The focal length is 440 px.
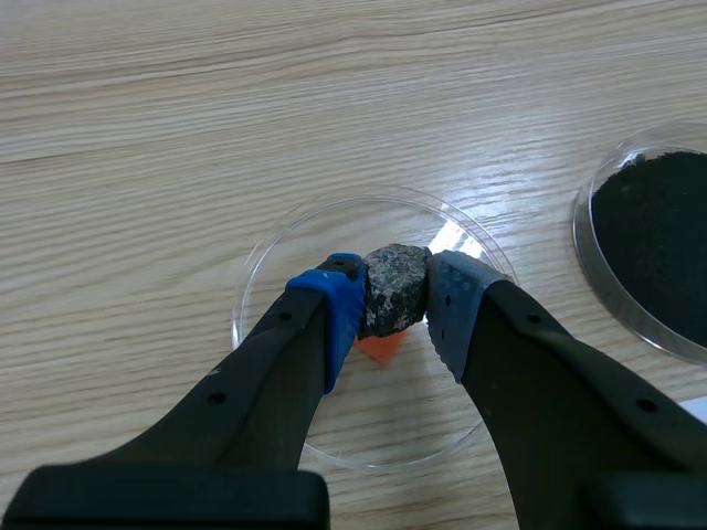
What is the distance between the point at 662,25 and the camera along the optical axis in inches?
7.62

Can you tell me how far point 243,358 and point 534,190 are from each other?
0.125 meters

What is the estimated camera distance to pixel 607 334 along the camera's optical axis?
139 millimetres

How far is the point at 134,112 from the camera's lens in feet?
0.562

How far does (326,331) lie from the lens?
4.50 inches

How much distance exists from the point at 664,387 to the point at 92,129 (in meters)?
0.222

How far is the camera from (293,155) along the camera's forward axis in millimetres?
164

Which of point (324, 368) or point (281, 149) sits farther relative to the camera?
point (281, 149)

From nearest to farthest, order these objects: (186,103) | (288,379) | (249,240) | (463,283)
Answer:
(288,379) → (463,283) → (249,240) → (186,103)

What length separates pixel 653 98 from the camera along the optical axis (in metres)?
0.178

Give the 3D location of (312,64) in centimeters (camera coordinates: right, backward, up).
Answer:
(-1.9, -18.2, 8.8)

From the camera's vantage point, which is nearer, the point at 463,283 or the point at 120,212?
the point at 463,283

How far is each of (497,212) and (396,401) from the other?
0.250 feet

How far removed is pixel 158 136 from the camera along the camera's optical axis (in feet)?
0.547

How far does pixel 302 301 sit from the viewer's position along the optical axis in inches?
4.15

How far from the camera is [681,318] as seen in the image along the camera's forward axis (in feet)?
0.452

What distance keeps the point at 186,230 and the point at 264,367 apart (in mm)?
87

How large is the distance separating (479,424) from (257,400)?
79mm

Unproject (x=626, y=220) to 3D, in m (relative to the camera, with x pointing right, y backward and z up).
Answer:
(0.095, -0.152, 0.019)

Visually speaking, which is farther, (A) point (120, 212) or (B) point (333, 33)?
(B) point (333, 33)

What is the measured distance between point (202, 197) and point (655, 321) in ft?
0.520

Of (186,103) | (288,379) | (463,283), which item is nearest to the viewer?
(288,379)

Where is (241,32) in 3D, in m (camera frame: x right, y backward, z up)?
(-0.051, -0.188, 0.105)
